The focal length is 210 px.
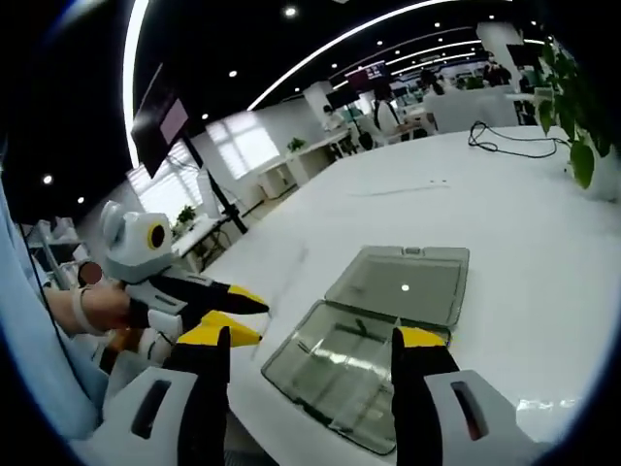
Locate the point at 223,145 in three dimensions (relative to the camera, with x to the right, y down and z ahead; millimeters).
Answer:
(-2165, -2279, 4385)

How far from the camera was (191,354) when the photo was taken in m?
0.09

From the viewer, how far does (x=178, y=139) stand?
674 millimetres

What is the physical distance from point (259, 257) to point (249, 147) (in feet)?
16.57

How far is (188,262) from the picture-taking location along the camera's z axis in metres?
2.01

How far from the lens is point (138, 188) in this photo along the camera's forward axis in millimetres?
3254

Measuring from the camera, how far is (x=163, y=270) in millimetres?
181

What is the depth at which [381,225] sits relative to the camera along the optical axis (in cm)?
39.5

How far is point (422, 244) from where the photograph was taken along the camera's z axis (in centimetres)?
29.3

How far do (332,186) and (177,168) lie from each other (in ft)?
14.88

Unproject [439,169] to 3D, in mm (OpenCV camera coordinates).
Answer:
(360, -191, 474)

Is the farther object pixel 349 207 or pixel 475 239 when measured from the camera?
pixel 349 207

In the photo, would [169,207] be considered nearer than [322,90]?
Yes

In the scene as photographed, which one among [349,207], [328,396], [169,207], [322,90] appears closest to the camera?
[328,396]

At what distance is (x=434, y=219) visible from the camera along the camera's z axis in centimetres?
32.3

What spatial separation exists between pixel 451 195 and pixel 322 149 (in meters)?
3.99

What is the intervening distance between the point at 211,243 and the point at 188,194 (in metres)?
1.70

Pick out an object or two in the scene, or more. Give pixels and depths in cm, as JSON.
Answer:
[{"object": "box", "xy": [378, 336], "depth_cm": 20.3}]
